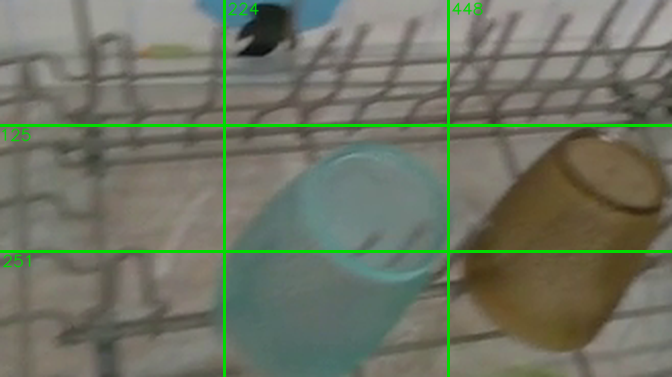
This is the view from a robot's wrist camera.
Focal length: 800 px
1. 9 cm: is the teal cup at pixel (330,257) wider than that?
Nope.
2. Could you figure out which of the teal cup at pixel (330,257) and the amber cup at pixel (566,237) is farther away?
The amber cup.
